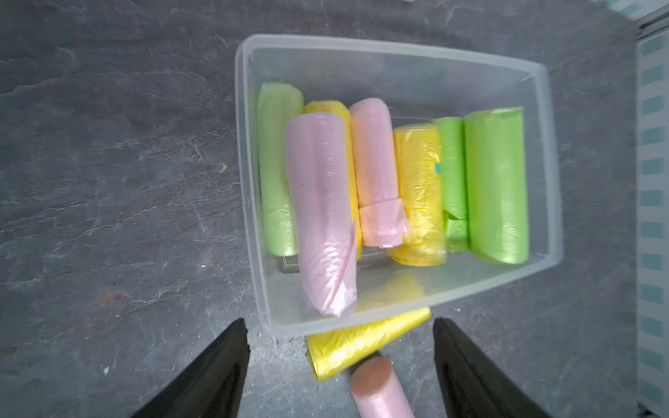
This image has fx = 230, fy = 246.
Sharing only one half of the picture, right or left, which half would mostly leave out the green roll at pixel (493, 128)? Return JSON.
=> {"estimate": "left"}
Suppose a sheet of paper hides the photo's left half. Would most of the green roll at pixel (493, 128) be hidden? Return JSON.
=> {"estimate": "no"}
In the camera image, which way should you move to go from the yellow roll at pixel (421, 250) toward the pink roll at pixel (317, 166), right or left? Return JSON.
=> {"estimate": "left"}
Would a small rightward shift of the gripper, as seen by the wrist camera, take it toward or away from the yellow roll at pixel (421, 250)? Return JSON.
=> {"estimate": "toward"}
